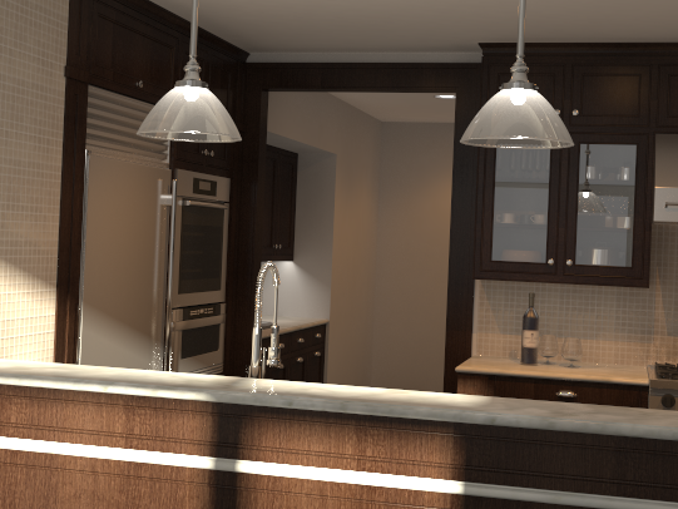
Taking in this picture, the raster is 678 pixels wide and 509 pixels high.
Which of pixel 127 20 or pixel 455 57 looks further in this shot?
pixel 455 57

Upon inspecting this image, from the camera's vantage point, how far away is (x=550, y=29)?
5.40 meters

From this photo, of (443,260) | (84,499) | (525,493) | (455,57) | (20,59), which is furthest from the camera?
(443,260)

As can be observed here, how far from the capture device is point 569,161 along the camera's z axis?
18.9 ft

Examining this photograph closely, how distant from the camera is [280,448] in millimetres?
2994

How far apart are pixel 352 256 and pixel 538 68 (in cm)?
355

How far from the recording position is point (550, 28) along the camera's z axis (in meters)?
5.37

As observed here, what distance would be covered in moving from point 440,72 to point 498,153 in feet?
2.20

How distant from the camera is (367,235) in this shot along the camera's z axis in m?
9.55

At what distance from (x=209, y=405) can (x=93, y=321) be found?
1.88 meters

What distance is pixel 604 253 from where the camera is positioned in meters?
5.70

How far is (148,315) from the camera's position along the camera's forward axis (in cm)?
532

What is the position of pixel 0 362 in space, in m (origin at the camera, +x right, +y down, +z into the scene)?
(-1.04, 0.33, 3.42)

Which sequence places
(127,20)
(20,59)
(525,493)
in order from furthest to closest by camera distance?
1. (127,20)
2. (20,59)
3. (525,493)

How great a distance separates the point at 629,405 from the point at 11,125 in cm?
316

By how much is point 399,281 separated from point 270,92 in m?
3.45

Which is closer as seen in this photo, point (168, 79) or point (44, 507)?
point (44, 507)

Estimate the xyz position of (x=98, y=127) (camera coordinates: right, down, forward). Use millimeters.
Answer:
(-1045, -553, 4794)

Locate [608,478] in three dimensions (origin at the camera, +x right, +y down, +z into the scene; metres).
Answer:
(0.67, 0.56, 2.78)

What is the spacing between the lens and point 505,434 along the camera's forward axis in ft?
9.30

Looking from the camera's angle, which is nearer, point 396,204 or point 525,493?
point 525,493

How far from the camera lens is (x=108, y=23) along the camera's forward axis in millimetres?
4794

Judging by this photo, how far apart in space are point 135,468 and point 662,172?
10.9ft
